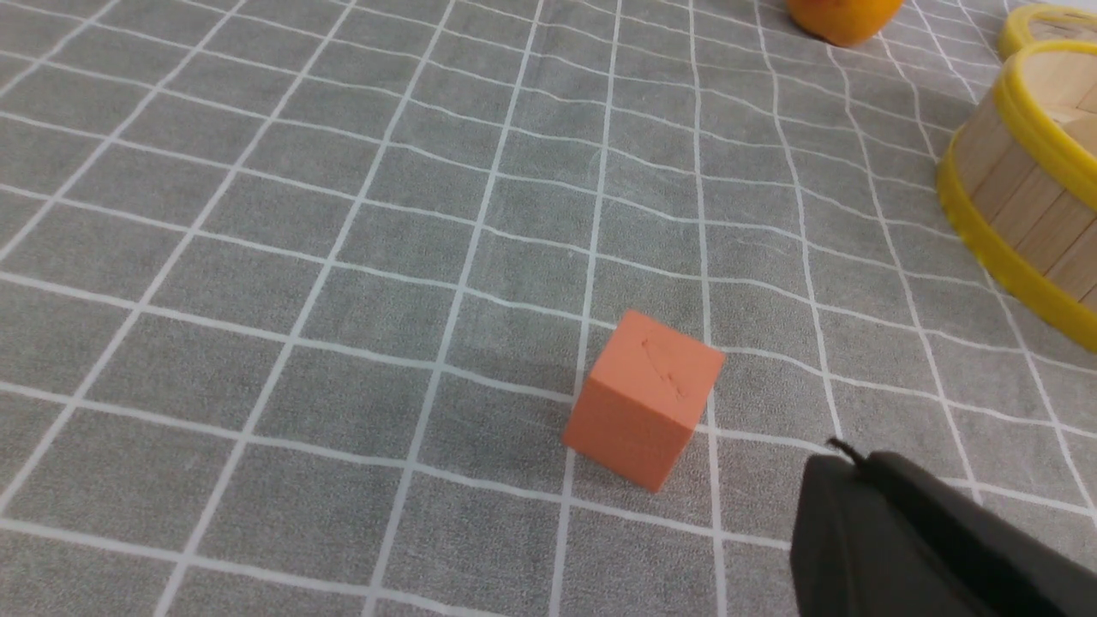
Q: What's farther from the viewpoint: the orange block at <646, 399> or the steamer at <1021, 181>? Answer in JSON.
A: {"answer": "steamer"}
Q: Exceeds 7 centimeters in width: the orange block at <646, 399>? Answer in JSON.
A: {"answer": false}
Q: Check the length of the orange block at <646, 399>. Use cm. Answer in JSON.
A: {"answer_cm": 4.8}
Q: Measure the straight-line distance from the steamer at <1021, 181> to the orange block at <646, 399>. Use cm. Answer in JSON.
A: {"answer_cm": 24.7}
